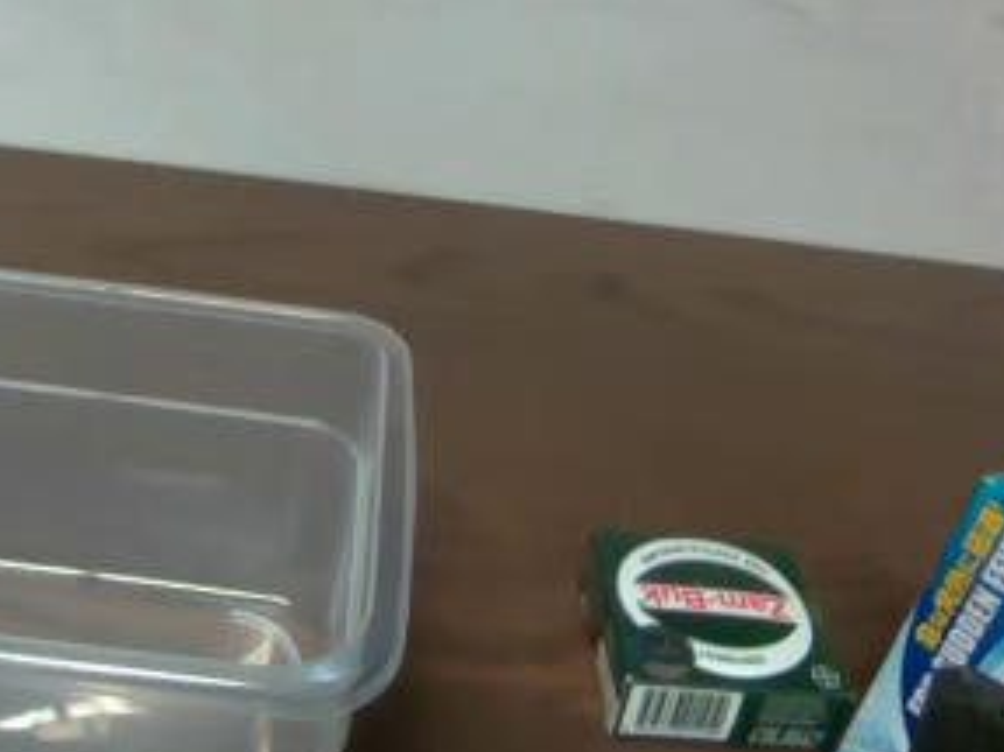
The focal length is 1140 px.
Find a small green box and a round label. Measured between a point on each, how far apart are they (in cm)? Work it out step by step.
Small green box: at (718, 669), depth ≈ 30.6 cm
Round label: at (701, 589), depth ≈ 33.0 cm
Difference in the image plane ≈ 1.7 cm
Depth difference = 33.0 - 30.6 = 2.4 cm
Straight-line distance = √(difference in the image plane² + depth difference²) = √(1.7² + 2.4²) = 2.9 cm
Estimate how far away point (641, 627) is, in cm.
31.7
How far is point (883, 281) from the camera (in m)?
0.577
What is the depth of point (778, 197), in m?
0.591
